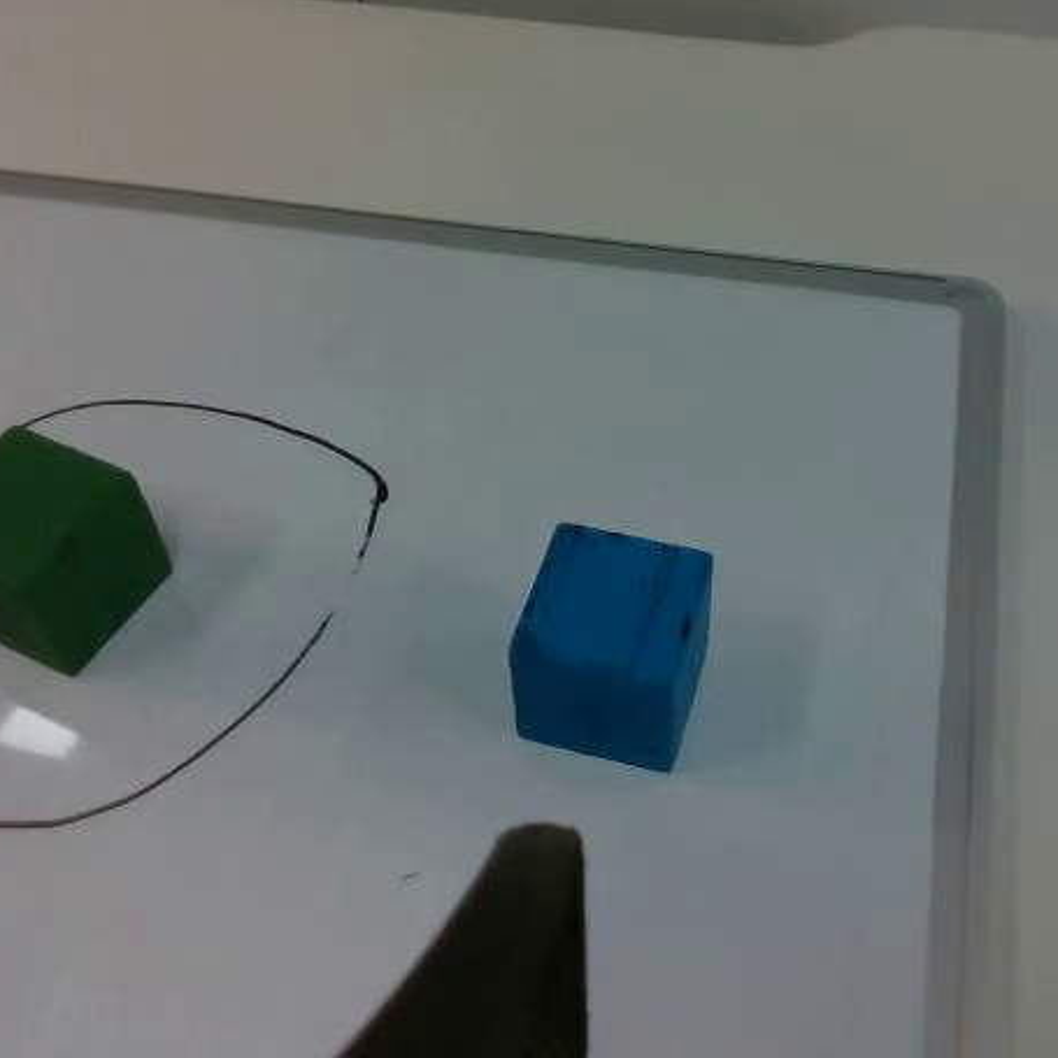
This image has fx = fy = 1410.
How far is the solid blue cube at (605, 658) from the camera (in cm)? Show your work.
Physical span ≈ 6.6 cm
Edges: (582, 751), (636, 537)
Apparent span = √((636 − 582)² + (751 − 537)²) = 221 px
Depth = focal length × physical span / apparent span = 1410 × 6.6 / 221 = 42.1 cm
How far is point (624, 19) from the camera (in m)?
0.748
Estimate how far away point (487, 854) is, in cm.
40.7
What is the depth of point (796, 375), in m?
0.532
